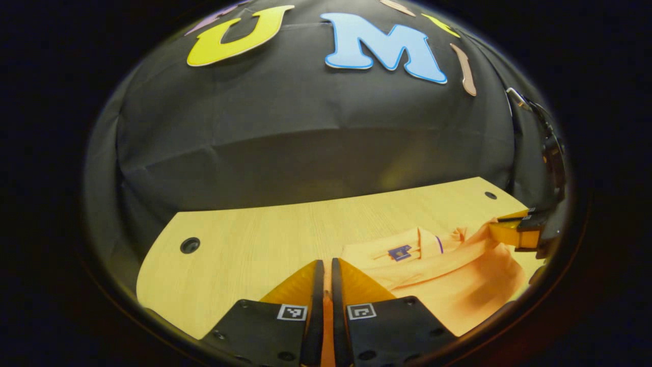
- I'd like the distance from the camera to the collar @ (x=407, y=244). Measure in meters. Just the number.
= 0.23
- Tell me the distance between the black cloth wall @ (x=305, y=132) and the collar @ (x=407, y=244). Measure in meters. Just the number.
= 0.32
- So how far away from us is pixel (x=358, y=178) in this picture (meters)? Just the number.
= 0.40
- What's the camera depth reading for the black cloth wall @ (x=305, y=132) (meters)? Just the number.
= 0.33
